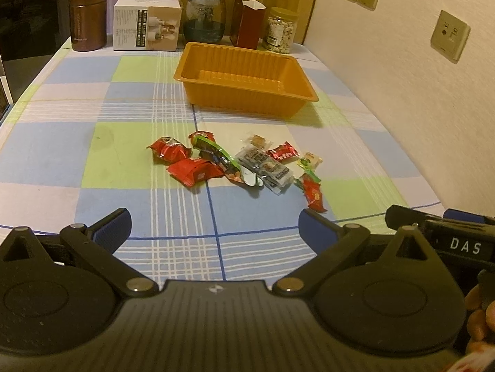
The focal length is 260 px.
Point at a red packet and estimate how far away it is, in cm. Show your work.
Pixel: (190, 171)
Edges: (190, 158), (198, 181)
Span in the image = sqrt((198 - 190)^2 + (181 - 158)^2) = 24 px
True span ≈ 3.4 cm
Depth = focal length * true span / span in the image = 260 * 3.4 / 24 = 36.8 cm
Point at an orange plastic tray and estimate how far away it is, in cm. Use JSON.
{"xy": [205, 68], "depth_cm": 62.2}
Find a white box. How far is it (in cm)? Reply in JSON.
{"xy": [144, 22], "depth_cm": 62.6}
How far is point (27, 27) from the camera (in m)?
0.71
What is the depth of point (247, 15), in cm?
68.5
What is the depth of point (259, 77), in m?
0.63
